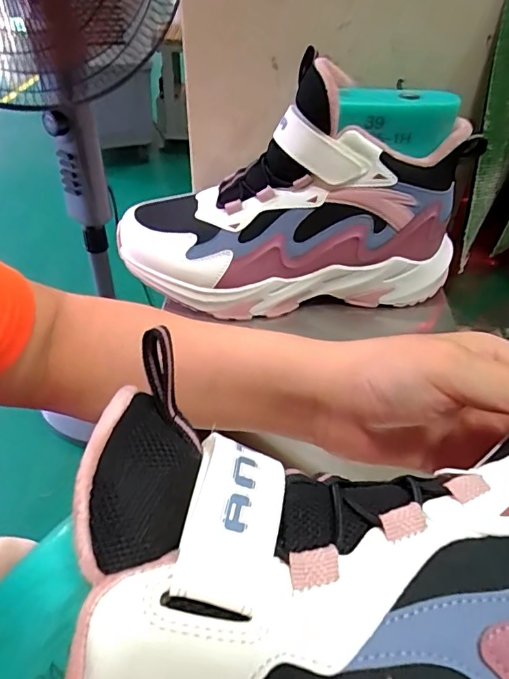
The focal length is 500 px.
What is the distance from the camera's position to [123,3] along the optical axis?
5.589 ft

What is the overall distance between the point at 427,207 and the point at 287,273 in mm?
112

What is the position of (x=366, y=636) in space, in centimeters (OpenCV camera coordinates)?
(2.6, 6.9, 11.7)

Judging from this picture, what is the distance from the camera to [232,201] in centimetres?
37.2

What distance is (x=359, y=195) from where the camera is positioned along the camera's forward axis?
357 millimetres

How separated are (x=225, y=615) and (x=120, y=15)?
6.782 ft

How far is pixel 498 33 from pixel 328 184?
0.146 m

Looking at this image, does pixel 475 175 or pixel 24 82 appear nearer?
pixel 475 175

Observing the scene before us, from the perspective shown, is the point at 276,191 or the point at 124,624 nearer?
the point at 124,624

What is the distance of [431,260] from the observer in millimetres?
395

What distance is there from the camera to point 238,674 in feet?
0.365

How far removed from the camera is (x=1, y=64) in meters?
0.698

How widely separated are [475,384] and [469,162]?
0.804 feet

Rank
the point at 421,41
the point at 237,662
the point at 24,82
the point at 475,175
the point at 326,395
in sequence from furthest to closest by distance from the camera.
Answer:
the point at 24,82 > the point at 421,41 > the point at 475,175 > the point at 326,395 > the point at 237,662

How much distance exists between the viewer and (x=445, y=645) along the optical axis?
0.118 meters

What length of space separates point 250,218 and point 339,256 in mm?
72

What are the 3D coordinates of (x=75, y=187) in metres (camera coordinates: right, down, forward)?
(-0.337, -0.286, 0.946)

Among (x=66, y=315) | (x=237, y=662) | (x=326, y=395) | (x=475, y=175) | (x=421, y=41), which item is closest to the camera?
(x=237, y=662)

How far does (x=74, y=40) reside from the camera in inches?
30.36

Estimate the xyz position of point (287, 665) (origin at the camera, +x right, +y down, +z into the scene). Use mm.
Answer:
(7, 73, 113)

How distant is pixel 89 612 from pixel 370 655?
0.065 metres

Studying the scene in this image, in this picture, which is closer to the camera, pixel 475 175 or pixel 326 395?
pixel 326 395

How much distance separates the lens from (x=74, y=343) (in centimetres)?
30.1
